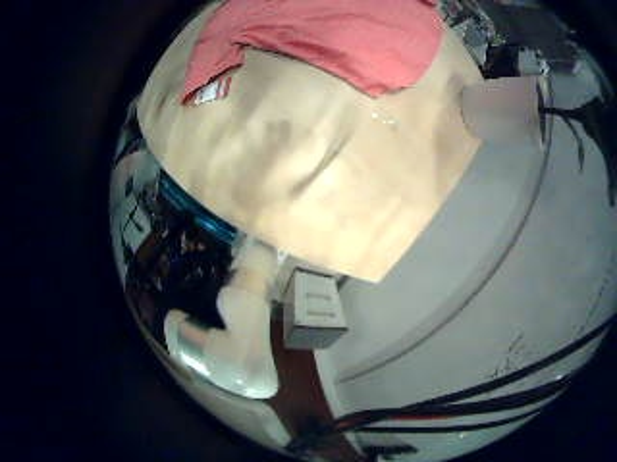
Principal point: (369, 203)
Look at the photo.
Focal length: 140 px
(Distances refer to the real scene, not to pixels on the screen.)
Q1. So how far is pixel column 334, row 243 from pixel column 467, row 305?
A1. about 70.2 cm

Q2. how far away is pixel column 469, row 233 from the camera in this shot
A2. about 67.2 cm

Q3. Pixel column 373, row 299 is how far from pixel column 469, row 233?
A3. about 76.3 cm

